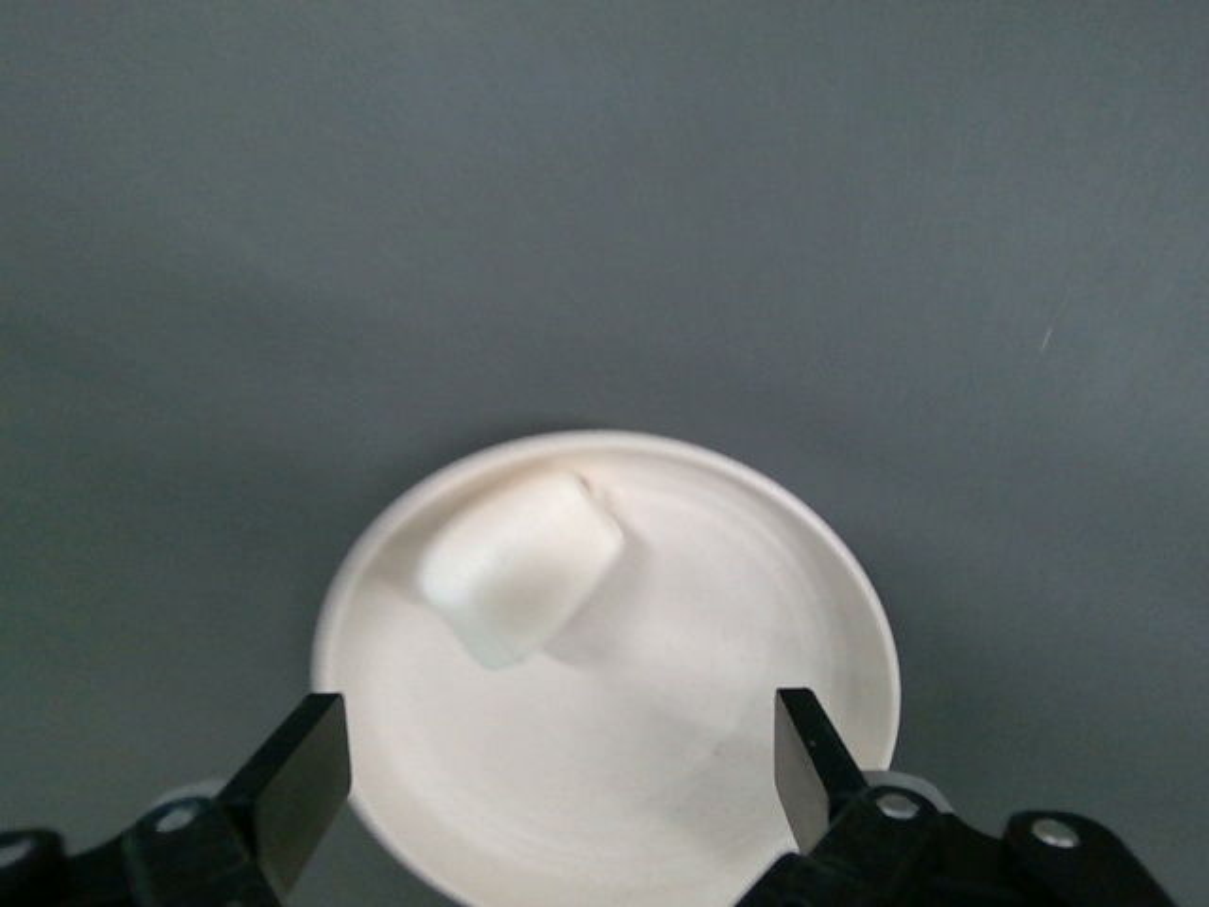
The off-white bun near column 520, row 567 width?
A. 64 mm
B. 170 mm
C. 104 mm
A. 64 mm
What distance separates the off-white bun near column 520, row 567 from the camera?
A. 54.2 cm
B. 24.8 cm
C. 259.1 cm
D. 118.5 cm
B. 24.8 cm
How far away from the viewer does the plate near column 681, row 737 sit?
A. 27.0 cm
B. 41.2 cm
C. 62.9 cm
A. 27.0 cm
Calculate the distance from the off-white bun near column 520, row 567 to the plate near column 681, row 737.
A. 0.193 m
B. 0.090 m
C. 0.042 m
B. 0.090 m
